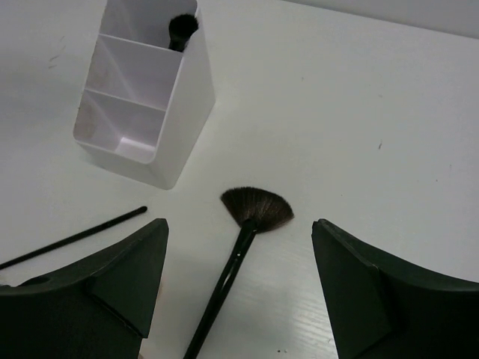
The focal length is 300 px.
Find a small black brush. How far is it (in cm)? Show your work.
Position in the image: (183, 25)
Edges: (169, 24), (189, 37)
Span in pixels = sqrt((189 - 169)^2 + (37 - 24)^2) = 24 px
Physical span ≈ 1.9 cm
Depth = focal length * physical span / span in pixels = 300 * 1.9 / 24 = 23.8 cm
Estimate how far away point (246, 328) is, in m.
0.28
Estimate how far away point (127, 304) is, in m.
0.10
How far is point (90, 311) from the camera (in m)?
0.07
